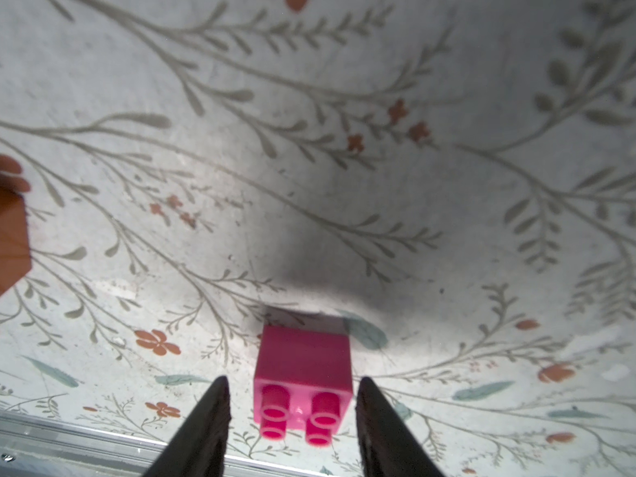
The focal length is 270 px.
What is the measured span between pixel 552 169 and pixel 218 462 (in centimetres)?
11.4

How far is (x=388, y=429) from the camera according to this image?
0.07 m

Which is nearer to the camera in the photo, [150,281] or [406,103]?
[406,103]

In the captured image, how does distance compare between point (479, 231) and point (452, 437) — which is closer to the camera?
point (479, 231)

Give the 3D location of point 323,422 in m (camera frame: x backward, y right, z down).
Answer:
(-0.090, 0.001, 0.055)

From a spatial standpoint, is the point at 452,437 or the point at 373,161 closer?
the point at 373,161

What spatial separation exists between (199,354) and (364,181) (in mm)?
96

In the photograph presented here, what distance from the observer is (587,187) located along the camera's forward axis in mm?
66

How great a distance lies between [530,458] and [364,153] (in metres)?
0.19

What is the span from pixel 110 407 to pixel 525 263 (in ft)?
0.68

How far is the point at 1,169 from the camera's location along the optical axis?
66 millimetres

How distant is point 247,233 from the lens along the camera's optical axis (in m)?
0.08

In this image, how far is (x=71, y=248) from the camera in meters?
0.08

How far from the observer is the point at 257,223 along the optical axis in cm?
7.4

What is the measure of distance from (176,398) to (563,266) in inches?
6.60

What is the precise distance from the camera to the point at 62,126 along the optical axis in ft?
0.20

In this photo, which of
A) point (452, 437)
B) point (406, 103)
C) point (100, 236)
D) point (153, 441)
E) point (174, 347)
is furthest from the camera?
point (153, 441)

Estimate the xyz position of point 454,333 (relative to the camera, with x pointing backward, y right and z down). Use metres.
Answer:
(-0.098, 0.046, 0.030)

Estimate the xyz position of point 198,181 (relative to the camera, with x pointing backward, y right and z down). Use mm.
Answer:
(-67, -30, -14)

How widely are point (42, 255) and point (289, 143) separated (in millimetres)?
90

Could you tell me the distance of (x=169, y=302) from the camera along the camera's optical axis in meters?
0.09

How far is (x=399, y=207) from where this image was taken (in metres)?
0.07

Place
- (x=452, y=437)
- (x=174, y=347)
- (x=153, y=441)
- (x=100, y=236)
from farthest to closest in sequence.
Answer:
1. (x=153, y=441)
2. (x=452, y=437)
3. (x=174, y=347)
4. (x=100, y=236)
